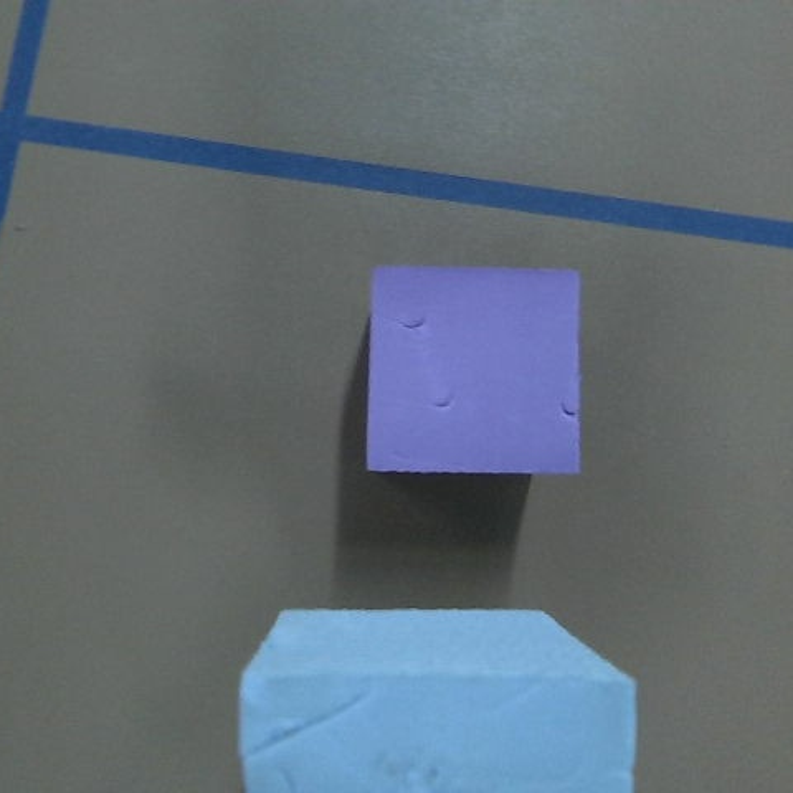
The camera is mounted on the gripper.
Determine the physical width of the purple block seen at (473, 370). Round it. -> 6 cm.
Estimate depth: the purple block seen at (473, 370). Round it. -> 20 cm.
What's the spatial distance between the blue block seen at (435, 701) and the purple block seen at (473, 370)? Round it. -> 11 cm.
